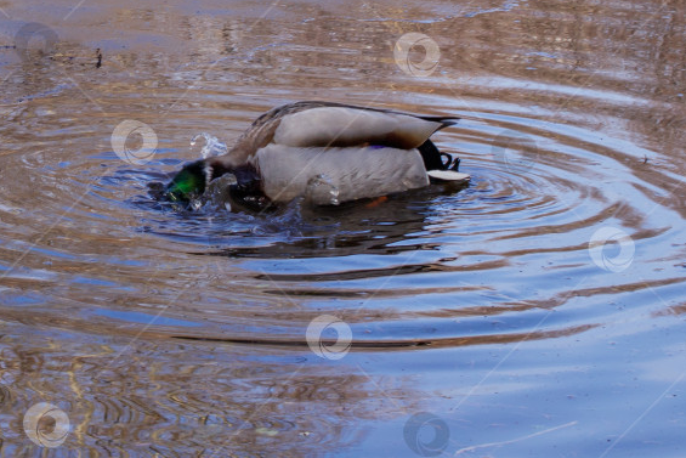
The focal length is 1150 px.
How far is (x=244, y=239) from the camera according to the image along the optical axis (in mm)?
4901

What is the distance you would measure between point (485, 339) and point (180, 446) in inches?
46.0

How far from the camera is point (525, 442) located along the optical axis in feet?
9.86

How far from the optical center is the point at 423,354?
140 inches

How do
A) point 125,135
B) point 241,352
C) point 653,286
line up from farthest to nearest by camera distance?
point 125,135, point 653,286, point 241,352

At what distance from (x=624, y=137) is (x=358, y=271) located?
2723mm

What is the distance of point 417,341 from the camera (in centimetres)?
364

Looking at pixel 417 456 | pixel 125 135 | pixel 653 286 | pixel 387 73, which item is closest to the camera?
pixel 417 456

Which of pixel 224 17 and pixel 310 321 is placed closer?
pixel 310 321

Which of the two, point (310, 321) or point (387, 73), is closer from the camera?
point (310, 321)

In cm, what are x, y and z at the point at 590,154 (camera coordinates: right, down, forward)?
(135, -40, 622)

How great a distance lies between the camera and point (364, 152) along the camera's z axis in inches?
224

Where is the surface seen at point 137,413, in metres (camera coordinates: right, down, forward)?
(-0.55, 0.49, 3.10)

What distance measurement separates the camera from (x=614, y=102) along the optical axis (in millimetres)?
7350

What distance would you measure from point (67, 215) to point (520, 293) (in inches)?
78.3

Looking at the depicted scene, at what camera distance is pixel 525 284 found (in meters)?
4.18

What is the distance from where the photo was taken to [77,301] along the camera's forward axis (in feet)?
12.7

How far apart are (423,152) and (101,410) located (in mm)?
3189

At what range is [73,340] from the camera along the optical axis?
3561mm

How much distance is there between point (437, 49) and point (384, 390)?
5.71 meters

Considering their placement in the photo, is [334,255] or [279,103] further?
[279,103]

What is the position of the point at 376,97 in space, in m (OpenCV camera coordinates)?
(0.21, -0.82, 7.23)

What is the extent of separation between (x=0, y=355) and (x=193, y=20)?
5843 millimetres
